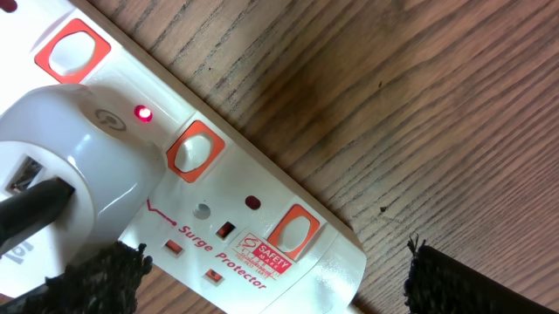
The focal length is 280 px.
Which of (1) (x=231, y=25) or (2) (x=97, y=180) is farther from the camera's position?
(1) (x=231, y=25)

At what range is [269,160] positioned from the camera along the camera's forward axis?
5.14 inches

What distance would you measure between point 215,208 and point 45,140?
6.1 centimetres

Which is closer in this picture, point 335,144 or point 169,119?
point 169,119

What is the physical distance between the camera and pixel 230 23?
0.118m

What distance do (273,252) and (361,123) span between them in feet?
0.232

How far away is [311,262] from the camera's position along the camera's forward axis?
0.125 m

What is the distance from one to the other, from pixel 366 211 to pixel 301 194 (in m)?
0.041

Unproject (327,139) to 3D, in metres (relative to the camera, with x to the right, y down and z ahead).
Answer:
(0.024, -0.007, 0.134)

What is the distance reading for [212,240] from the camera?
0.120 m

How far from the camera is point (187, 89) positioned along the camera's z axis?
12.2cm

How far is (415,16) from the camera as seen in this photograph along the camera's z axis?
0.118m

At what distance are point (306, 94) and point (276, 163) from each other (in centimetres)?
3.5

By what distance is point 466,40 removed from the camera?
0.122 m

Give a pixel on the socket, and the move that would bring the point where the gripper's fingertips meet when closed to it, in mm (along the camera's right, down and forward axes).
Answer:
(231, 178), offset (-18, -26, 20)

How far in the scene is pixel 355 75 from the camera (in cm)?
12.5

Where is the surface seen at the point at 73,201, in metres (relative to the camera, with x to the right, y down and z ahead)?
(-0.056, 0.012, 0.077)

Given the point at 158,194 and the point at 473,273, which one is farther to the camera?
the point at 158,194
